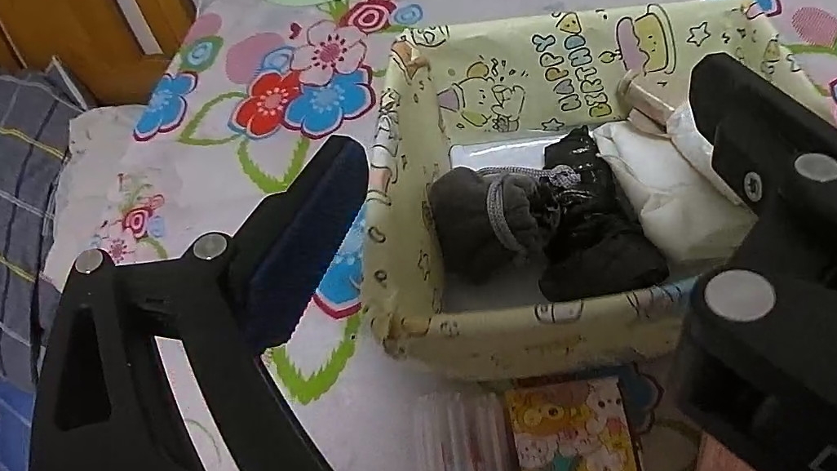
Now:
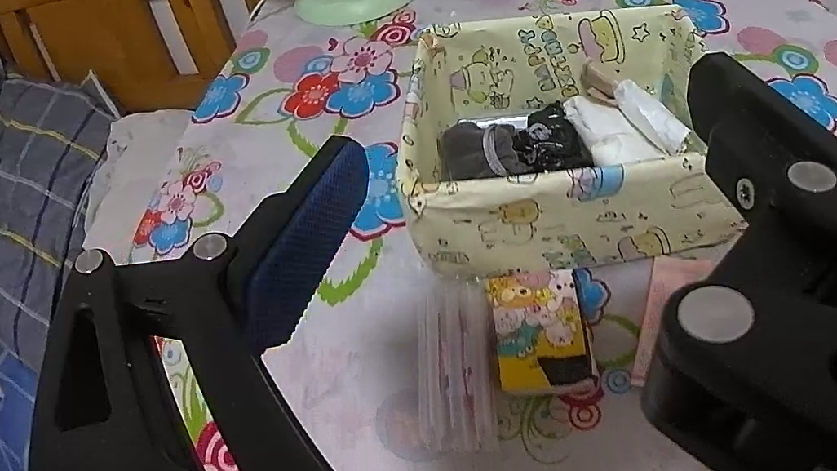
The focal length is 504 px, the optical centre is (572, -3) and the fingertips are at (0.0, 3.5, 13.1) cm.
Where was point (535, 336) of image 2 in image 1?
[573, 470]
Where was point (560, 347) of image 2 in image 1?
out of view
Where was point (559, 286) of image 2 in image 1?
[601, 402]
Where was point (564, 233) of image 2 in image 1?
[612, 349]
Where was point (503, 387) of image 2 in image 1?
out of view
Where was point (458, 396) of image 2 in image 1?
out of view
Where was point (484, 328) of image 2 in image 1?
[504, 456]
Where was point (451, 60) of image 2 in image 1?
[438, 76]
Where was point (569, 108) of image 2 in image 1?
[604, 142]
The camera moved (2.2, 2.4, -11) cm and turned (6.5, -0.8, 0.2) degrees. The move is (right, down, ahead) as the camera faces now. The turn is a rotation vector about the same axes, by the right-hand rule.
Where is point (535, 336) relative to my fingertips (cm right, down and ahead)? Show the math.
Match in image 1: (573, 470)
Lens distortion: too large to triangulate
Depth by eye ≈ 22.1 cm
Right of the camera ≈ -2.0 cm
Down from the camera ≈ 17.9 cm
Offset = (right, down, depth) − fingertips = (-2.0, 17.9, 22.1) − (0.0, 3.5, 13.1) = (-2.0, 14.4, 9.0) cm
Between the fingers? no
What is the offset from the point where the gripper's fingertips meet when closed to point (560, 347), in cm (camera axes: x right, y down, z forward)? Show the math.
Match in image 1: out of view, so can't triangulate
Depth by eye ≈ 21.7 cm
Right of the camera ≈ -0.6 cm
Down from the camera ≈ 18.3 cm
Offset = (right, down, depth) − fingertips = (-0.6, 18.3, 21.7) − (0.0, 3.5, 13.1) = (-0.6, 14.8, 8.6) cm
Between the fingers? no
